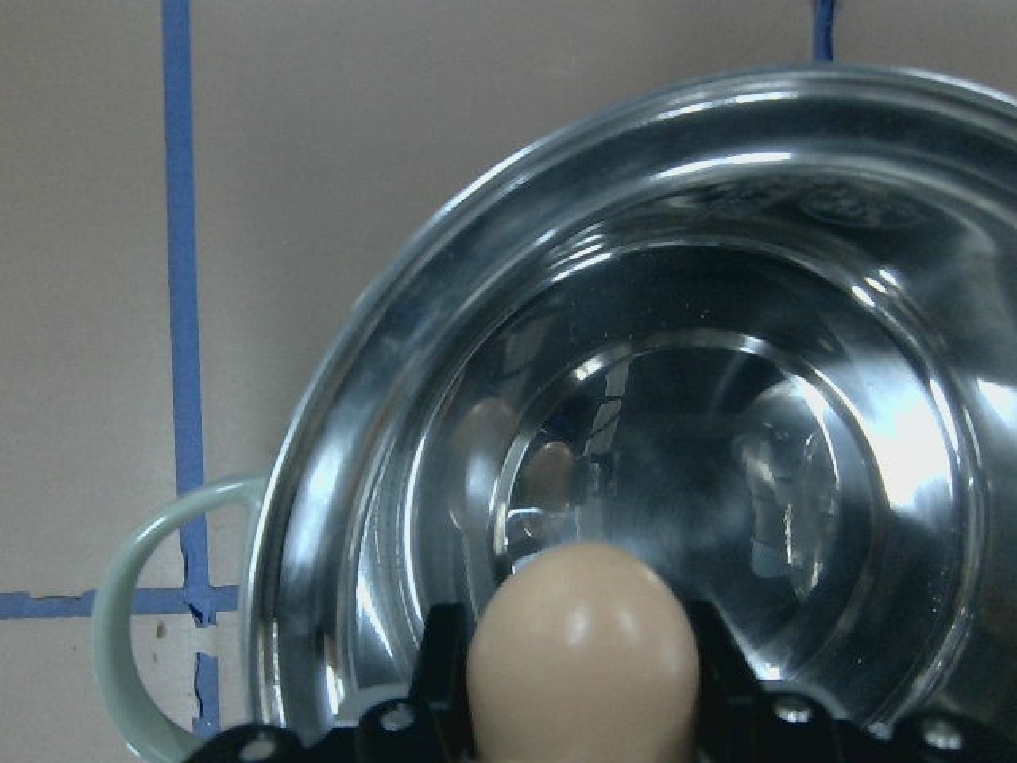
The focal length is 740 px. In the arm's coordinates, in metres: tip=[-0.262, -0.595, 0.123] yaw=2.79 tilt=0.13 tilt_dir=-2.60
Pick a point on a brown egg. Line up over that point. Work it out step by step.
Brown egg: pixel (583, 663)
Going straight down, the gripper lands at: (570, 648)
Gap right in the image ≈ -0.001 m
Gap up in the image ≈ 0.005 m (as if seen from straight overhead; perspective puts the point's pixel below the landing spot)
Image right, in the arm's axes = (cos(yaw), sin(yaw)) = (cos(2.79), sin(2.79)) = (-0.939, 0.344)
Image up, in the arm's axes = (-sin(yaw), cos(yaw)) = (-0.344, -0.939)
Move = gap right × image right + gap up × image up = -0.001 × (-0.939, 0.344) + 0.005 × (-0.344, -0.939) = (-0.001, -0.005) m
Goal = tip + move = (-0.262, -0.595) + (-0.001, -0.005) = (-0.263, -0.600) m
Distance to move = √((-0.001)² + (-0.005)²) = 0.005 m
Lined up to begin with (within 0.02 m)? 0.005 < 0.02, so yes
